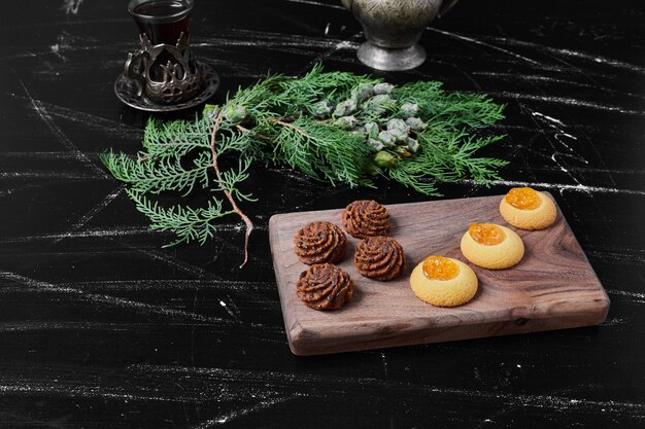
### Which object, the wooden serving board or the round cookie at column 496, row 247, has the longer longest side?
The wooden serving board

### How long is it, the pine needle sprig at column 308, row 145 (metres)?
0.331 m

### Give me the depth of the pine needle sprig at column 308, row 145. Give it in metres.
1.071 m

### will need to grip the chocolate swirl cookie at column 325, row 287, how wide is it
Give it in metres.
0.039 m

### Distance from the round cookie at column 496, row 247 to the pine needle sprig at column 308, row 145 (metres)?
0.196 m

